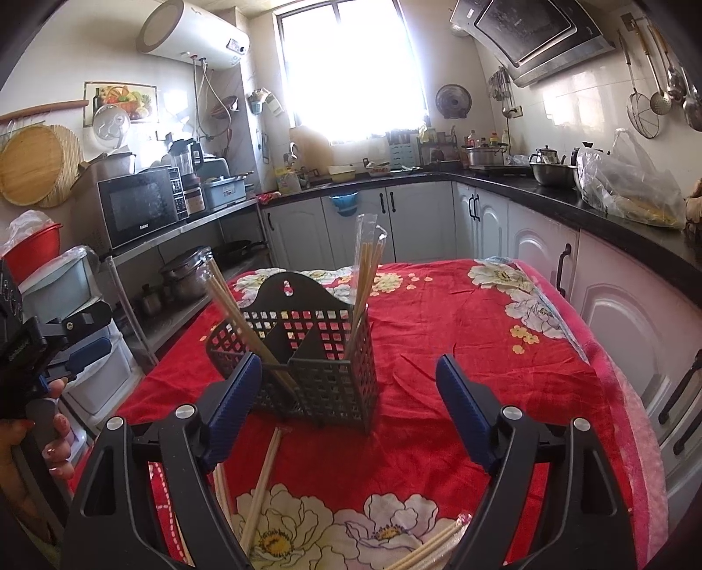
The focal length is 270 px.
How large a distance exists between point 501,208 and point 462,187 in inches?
21.29

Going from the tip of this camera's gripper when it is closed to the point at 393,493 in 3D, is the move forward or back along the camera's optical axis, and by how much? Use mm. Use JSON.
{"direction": "forward", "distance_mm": 60}

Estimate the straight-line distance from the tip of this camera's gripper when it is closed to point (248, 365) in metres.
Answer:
0.050

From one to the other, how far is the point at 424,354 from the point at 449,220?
142.5 centimetres

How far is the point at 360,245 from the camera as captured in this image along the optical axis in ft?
0.855

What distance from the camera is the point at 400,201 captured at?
5.146 feet

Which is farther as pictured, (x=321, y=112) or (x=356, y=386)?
(x=321, y=112)

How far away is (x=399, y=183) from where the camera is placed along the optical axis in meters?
1.527

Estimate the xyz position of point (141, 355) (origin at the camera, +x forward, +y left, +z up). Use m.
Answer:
(0.786, 0.799, -0.259)

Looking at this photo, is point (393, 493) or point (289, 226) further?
point (289, 226)

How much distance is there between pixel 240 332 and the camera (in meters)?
0.257

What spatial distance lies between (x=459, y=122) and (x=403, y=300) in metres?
1.945

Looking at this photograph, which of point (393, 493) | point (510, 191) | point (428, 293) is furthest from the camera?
point (510, 191)

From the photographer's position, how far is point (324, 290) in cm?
28.1

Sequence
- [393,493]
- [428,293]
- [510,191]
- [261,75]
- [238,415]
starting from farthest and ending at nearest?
[261,75] → [510,191] → [428,293] → [393,493] → [238,415]

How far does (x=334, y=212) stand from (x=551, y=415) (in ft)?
5.297

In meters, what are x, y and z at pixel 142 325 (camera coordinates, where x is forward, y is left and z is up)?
(0.944, 0.928, -0.169)

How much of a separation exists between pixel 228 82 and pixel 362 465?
95.62 inches

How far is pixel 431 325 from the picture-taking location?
1.339 ft

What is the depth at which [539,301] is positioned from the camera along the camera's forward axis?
40.3cm

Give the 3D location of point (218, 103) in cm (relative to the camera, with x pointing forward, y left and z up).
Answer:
(148.5, 97.3, 138.2)

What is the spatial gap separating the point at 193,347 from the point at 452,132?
7.029ft

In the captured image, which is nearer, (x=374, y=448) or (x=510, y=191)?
(x=374, y=448)

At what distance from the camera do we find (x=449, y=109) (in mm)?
1664

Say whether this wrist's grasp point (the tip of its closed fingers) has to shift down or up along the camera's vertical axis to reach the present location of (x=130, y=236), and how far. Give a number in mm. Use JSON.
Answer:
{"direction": "up", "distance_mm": 228}

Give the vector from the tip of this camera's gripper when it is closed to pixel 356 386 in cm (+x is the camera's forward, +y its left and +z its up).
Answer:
(10.3, -0.6, -5.3)

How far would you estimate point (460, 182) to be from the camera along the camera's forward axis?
1278 mm
